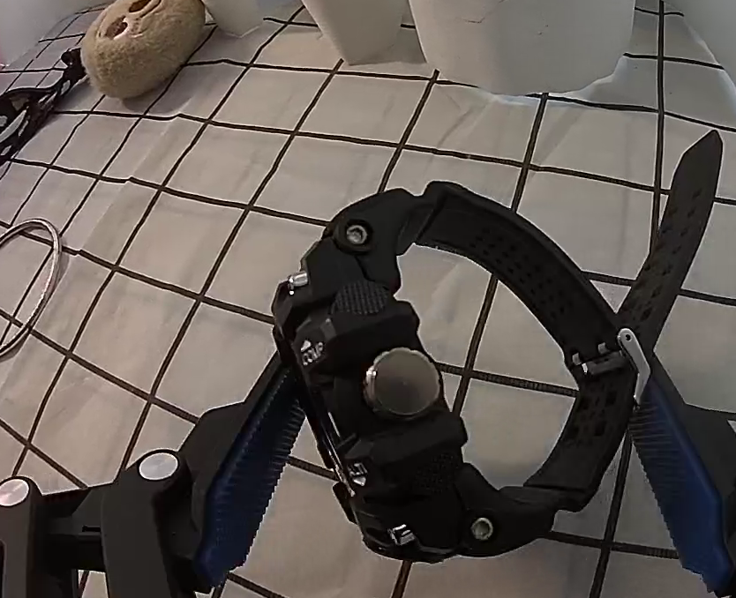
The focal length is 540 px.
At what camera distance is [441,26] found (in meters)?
0.182

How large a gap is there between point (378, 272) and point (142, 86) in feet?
0.712

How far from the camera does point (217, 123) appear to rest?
22.6cm

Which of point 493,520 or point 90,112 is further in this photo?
point 90,112

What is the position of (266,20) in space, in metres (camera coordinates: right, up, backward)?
(-0.060, 0.147, -0.263)

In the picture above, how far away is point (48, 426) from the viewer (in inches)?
6.74

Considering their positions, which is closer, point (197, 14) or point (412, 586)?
point (412, 586)

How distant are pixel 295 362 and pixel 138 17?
221 mm

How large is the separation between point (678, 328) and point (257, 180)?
15.7 centimetres

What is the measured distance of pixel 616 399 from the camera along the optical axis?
9.5 centimetres

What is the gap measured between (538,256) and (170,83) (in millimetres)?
232

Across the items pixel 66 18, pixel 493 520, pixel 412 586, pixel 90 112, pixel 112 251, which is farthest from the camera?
pixel 66 18

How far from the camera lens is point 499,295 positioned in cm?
15.8

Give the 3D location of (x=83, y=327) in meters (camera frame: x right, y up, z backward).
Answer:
(-0.110, -0.014, -0.188)

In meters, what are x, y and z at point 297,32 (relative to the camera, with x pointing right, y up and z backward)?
(-0.040, 0.133, -0.251)

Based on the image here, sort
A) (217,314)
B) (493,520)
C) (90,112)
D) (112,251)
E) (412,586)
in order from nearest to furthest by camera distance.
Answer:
(493,520), (412,586), (217,314), (112,251), (90,112)

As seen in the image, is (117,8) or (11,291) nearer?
(11,291)

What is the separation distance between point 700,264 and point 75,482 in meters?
0.216

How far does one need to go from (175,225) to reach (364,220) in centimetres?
13.7

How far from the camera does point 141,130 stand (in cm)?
24.0

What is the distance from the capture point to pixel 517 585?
0.118 meters

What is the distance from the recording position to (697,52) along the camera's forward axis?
187mm

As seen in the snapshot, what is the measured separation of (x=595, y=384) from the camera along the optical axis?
9.9cm
